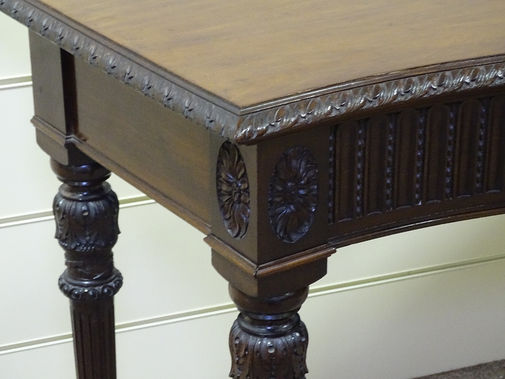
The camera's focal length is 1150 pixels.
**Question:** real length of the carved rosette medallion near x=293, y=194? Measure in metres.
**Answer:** 0.105 metres

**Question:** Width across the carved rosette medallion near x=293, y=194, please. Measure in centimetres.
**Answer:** 5.3 centimetres

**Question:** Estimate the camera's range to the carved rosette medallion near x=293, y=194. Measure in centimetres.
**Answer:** 125.3 centimetres

